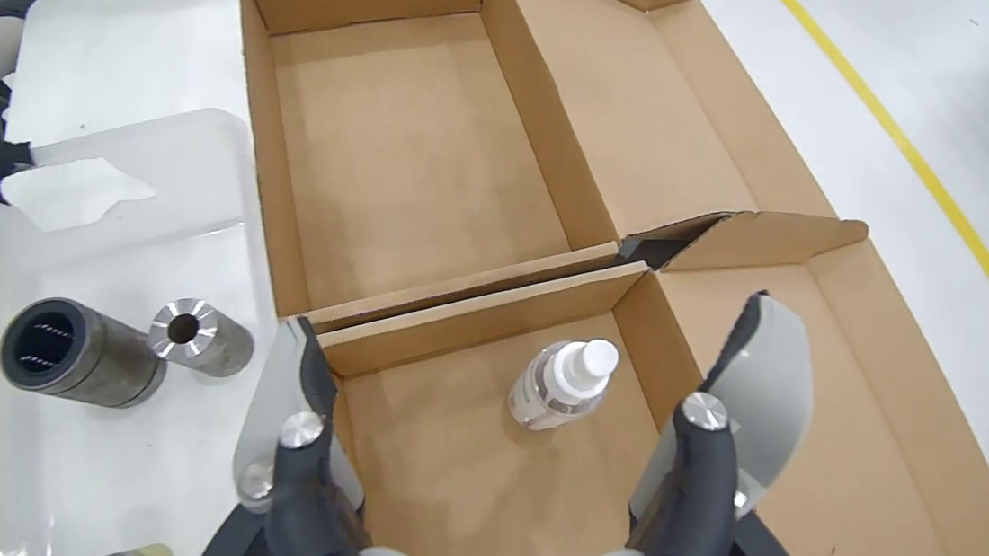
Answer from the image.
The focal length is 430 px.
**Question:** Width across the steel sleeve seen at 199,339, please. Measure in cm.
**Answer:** 3.8 centimetres

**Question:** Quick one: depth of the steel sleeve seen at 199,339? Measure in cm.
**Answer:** 24.3 centimetres

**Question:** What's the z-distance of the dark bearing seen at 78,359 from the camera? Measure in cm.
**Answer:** 21.2 centimetres

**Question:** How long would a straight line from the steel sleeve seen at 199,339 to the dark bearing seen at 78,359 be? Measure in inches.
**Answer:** 2.2 inches

